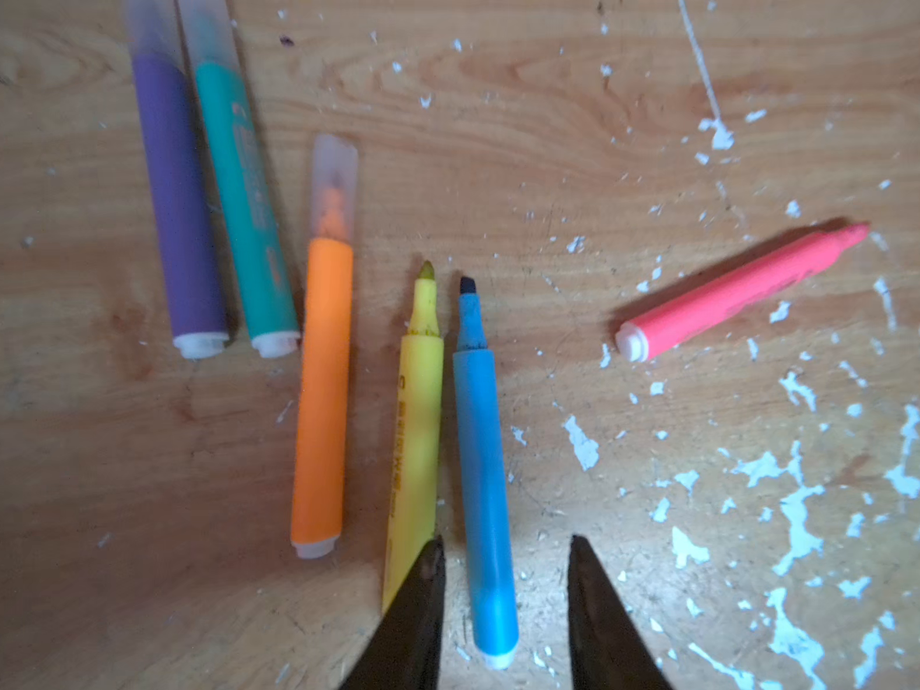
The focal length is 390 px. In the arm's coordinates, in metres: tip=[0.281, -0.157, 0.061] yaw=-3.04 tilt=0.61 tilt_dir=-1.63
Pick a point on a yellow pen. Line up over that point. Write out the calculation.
Yellow pen: pixel (421, 345)
Spot straight below the gripper: (481, 514)
Offset right in the picture ≈ -0.022 m
Offset up in the picture ≈ 0.053 m
Picture right, in the arm's axes = (cos(yaw), sin(yaw)) = (cos(-3.04), sin(-3.04)) = (-0.995, -0.101)
Picture up, in the arm's axes = (-sin(yaw), cos(yaw)) = (0.101, -0.995)
Move = offset right × picture right + offset up × picture up = -0.022 × (-0.995, -0.101) + 0.053 × (0.101, -0.995) = (0.027, -0.051) m
New position = tip + move = (0.281, -0.157) + (0.027, -0.051) = (0.308, -0.208) m
Length of the move = √(0.027² + (-0.051)²) = 0.058 m
Lined up already (within 0.02 m)? 0.058 ≥ 0.02, so no
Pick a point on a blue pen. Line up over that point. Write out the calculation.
Blue pen: pixel (475, 375)
Spot straight below the gripper: (481, 514)
Offset right in the picture ≈ -0.003 m
Offset up in the picture ≈ 0.044 m
Picture right, in the arm's axes = (cos(yaw), sin(yaw)) = (cos(-3.04), sin(-3.04)) = (-0.995, -0.101)
Picture up, in the arm's axes = (-sin(yaw), cos(yaw)) = (0.101, -0.995)
Move = offset right × picture right + offset up × picture up = -0.003 × (-0.995, -0.101) + 0.044 × (0.101, -0.995) = (0.007, -0.043) m
New position = tip + move = (0.281, -0.157) + (0.007, -0.043) = (0.288, -0.200) m
Length of the move = √(0.007² + (-0.043)²) = 0.044 m
Lined up already (within 0.02 m)? 0.044 ≥ 0.02, so no
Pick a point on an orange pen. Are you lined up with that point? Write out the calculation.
Orange pen: pixel (320, 440)
Spot straight below the gripper: (481, 514)
Offset right in the picture ≈ -0.054 m
Offset up in the picture ≈ 0.024 m
Picture right, in the arm's axes = (cos(yaw), sin(yaw)) = (cos(-3.04), sin(-3.04)) = (-0.995, -0.101)
Picture up, in the arm's axes = (-sin(yaw), cos(yaw)) = (0.101, -0.995)
Move = offset right × picture right + offset up × picture up = -0.054 × (-0.995, -0.101) + 0.024 × (0.101, -0.995) = (0.056, -0.018) m
New position = tip + move = (0.281, -0.157) + (0.056, -0.018) = (0.337, -0.175) m
Length of the move = √(0.056² + (-0.018)²) = 0.059 m
Lined up (within 0.02 m)? 0.059 ≥ 0.02, so no
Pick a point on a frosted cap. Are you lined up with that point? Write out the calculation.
Frosted cap: pixel (148, 45)
Spot straight below the gripper: (481, 514)
Offset right in the picture ≈ -0.119 m
Offset up in the picture ≈ 0.152 m
Picture right, in the arm's axes = (cos(yaw), sin(yaw)) = (cos(-3.04), sin(-3.04)) = (-0.995, -0.101)
Picture up, in the arm's axes = (-sin(yaw), cos(yaw)) = (0.101, -0.995)
Move = offset right × picture right + offset up × picture up = -0.119 × (-0.995, -0.101) + 0.152 × (0.101, -0.995) = (0.134, -0.139) m
New position = tip + move = (0.281, -0.157) + (0.134, -0.139) = (0.415, -0.296) m
Length of the move = √(0.134² + (-0.139)²) = 0.193 m
Lined up (within 0.02 m)? 0.193 ≥ 0.02, so no
